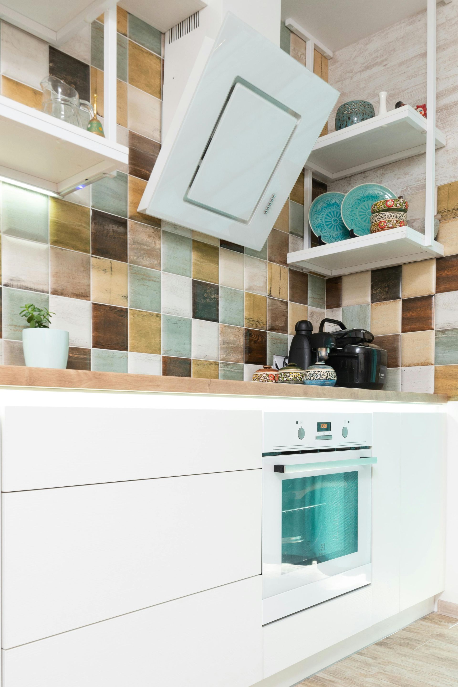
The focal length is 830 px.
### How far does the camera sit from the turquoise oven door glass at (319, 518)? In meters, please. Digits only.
2.475

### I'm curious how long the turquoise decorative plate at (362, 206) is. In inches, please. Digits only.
8.4

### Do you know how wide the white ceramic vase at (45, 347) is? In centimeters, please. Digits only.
12.9

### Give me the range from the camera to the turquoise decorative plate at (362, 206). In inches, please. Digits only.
128.8

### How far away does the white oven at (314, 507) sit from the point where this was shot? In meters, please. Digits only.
2.459

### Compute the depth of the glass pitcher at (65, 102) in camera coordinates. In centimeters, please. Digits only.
225.1

